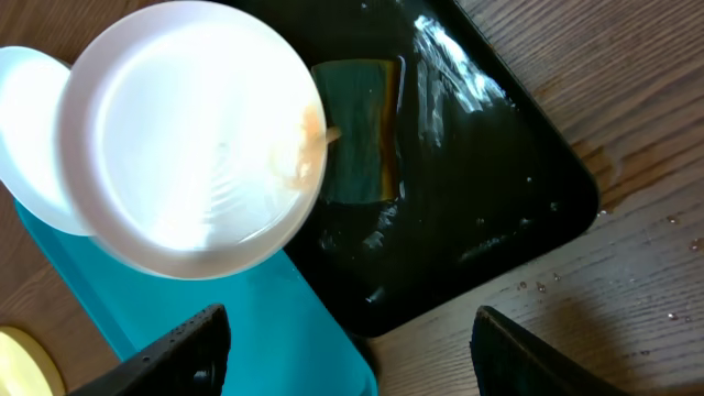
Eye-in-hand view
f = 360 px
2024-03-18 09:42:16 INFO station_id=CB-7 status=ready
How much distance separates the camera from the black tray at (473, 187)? About 23.8 centimetres
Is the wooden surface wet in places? Yes, there are drops of liquid on it.
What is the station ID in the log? CB-7
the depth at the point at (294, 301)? About 31.9 centimetres
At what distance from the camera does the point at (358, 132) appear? About 23.3 centimetres
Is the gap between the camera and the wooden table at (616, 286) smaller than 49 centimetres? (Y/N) Y
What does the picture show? A white round dish is seen above a black tray and a blue tray on a wooden surface, with another white dish at the left and dark gripper fingers at the bottom edge.
